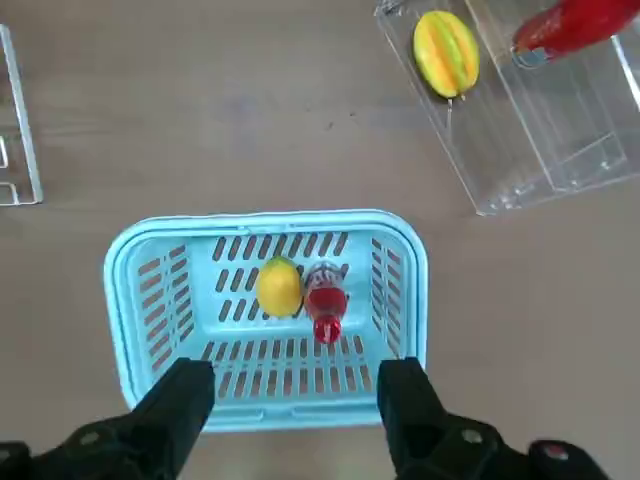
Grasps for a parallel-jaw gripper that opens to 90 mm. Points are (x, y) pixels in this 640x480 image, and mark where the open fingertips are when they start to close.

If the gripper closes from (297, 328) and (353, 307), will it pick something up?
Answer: Yes

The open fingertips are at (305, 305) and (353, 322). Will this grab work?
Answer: Yes

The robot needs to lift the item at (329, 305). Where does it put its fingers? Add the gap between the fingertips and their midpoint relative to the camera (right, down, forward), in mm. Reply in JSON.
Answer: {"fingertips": [[305, 315], [347, 321]], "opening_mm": 45, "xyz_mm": [4, 80, 415]}

